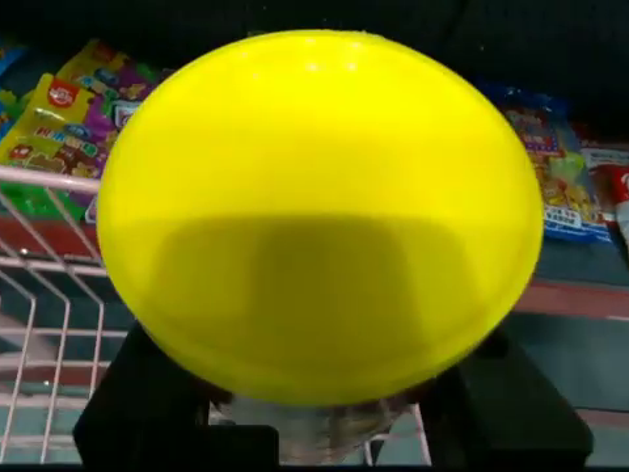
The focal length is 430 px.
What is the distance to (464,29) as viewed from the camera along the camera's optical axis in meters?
0.55

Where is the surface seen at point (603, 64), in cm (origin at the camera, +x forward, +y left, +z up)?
(60.6, -38.5, 22.9)

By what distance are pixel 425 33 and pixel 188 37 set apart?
29.8 cm

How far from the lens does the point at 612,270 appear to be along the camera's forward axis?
524 mm

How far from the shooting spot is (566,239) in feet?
1.66

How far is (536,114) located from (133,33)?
534mm

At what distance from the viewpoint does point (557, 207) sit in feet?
1.68

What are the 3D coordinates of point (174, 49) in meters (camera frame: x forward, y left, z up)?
(0.533, 0.179, 0.240)

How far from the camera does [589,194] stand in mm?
536

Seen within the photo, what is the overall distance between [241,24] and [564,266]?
475 mm

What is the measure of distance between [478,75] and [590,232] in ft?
0.84

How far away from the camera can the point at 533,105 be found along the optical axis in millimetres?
607

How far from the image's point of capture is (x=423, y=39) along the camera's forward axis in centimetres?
55.6

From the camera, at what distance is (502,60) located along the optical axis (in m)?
0.59

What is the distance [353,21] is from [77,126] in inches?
13.62

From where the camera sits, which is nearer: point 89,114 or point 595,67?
point 89,114

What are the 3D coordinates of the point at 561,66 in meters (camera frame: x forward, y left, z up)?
(0.607, -0.332, 0.229)

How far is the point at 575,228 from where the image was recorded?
501mm

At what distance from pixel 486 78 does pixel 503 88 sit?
0.03 metres
